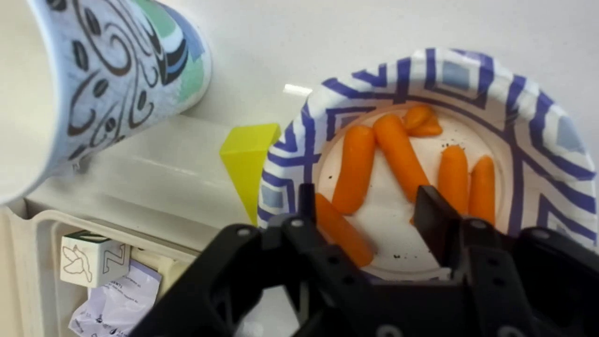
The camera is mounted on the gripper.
Give me the depth of pixel <88, 313>. Answer in millimetres.
About 258 millimetres.
Range to pixel <147, 68> (millimetres)?
About 134 millimetres.
Is pixel <507, 210> or pixel <7, 36> the nearer one?
Pixel <7, 36>.
Tell me the distance from the viewpoint to pixel <552, 223>. Answer in millimetres.
About 159 millimetres.
Which one is closer up, pixel <493, 48> or pixel <367, 219>?
Pixel <493, 48>.
